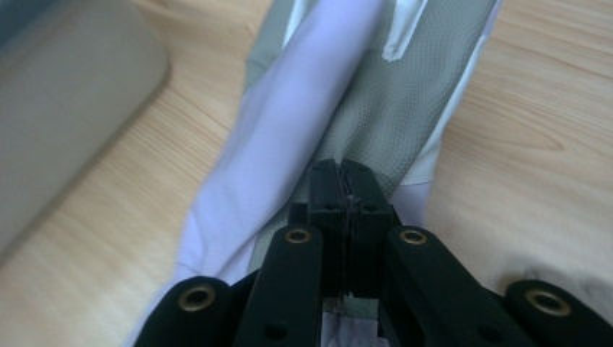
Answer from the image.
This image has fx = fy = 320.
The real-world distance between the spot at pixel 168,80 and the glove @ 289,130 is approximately 13.9 centimetres.
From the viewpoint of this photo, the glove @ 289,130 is 11.1 centimetres away.
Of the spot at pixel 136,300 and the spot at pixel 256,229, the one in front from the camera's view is the spot at pixel 256,229.
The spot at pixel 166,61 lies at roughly 20.8 centimetres from the camera.
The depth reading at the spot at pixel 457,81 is 10.8 centimetres.
